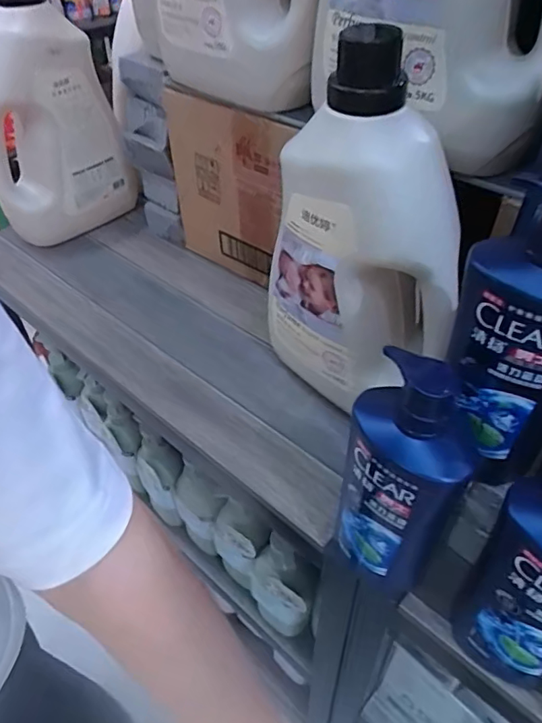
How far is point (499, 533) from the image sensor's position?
333mm

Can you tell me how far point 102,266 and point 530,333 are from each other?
646 mm

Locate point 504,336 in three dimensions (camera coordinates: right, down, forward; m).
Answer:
(0.140, -0.015, 0.313)

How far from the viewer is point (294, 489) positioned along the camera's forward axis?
523 mm

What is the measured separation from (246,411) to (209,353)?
0.110 metres

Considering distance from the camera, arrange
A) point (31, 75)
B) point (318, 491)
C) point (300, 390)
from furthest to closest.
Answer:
point (31, 75), point (300, 390), point (318, 491)

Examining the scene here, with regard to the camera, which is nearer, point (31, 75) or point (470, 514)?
point (470, 514)

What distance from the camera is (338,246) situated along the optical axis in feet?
1.444

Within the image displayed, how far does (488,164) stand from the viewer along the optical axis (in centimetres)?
44.9

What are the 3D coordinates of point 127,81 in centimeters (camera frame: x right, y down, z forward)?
(-20.3, -39.5, 73.9)

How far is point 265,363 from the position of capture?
648 mm

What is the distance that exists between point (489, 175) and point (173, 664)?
1.462 ft

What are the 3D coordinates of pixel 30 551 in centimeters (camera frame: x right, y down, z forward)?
(-10.8, 8.5, 23.4)

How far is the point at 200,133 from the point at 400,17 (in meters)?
0.322

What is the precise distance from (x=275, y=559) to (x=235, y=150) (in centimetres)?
49.8

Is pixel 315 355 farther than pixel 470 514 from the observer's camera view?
Yes

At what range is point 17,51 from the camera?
67.0 centimetres

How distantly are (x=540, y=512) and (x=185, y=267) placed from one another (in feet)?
2.004

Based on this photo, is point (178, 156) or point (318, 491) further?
point (178, 156)

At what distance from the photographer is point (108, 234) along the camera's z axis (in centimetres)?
85.9

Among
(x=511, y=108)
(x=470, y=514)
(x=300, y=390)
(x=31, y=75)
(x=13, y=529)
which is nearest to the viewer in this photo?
(x=13, y=529)

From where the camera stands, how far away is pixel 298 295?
0.515 meters

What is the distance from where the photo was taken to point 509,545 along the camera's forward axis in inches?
12.72
